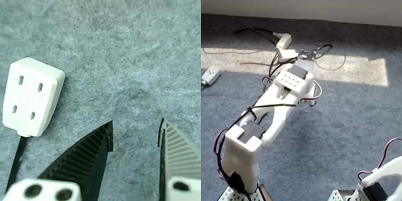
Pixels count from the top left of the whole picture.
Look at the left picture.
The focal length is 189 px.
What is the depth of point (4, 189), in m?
0.171
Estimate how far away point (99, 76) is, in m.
0.139
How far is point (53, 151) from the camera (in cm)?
16.0
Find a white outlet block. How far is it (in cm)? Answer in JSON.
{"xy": [30, 96], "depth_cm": 12.2}
